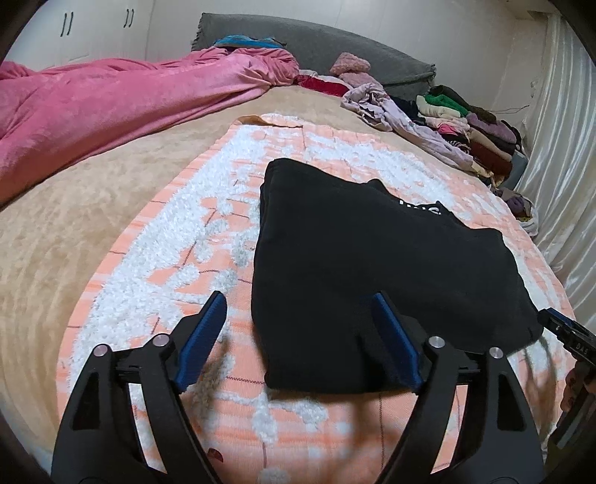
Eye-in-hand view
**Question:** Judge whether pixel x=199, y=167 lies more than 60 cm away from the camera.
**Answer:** no

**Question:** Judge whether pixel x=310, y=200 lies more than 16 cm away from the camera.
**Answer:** yes

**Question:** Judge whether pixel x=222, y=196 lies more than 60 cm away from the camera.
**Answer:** no

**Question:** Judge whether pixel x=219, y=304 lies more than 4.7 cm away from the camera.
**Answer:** yes

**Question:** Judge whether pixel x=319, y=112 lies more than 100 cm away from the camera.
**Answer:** no

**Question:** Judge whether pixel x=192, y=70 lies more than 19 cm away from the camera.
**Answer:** yes

